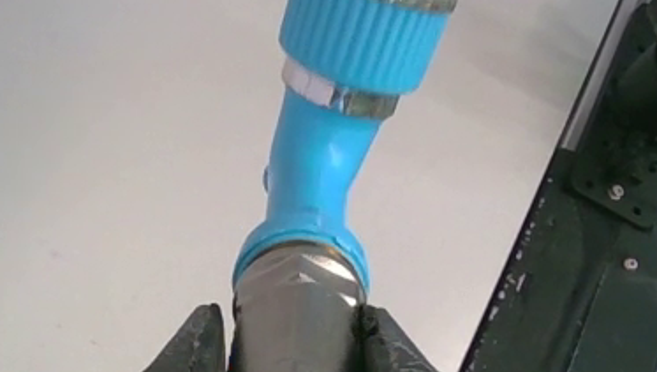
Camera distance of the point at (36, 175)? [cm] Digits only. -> 48.1
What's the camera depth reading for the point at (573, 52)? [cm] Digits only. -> 61.9
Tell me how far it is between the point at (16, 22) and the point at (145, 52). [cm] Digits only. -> 9.1
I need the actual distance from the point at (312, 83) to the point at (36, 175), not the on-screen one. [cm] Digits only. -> 36.3
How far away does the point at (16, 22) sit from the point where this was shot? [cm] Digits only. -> 52.6
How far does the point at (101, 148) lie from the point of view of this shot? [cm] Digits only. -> 49.9
